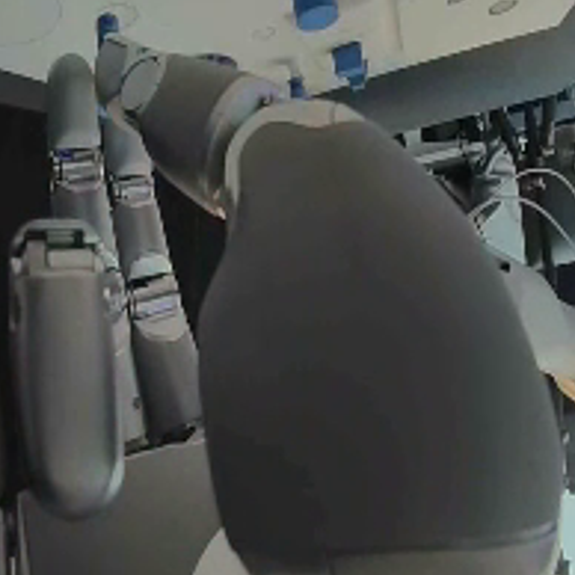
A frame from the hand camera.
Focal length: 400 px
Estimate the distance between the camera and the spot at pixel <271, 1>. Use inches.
7.9

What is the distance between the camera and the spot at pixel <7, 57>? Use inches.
7.1

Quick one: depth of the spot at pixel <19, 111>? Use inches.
10.9

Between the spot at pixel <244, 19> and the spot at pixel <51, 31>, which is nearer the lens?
spot at pixel <51, 31>

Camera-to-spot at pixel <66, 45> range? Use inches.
7.5

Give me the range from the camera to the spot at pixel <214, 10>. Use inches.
7.7

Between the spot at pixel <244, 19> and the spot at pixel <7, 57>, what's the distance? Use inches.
5.9

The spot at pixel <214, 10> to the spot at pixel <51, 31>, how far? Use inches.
3.7

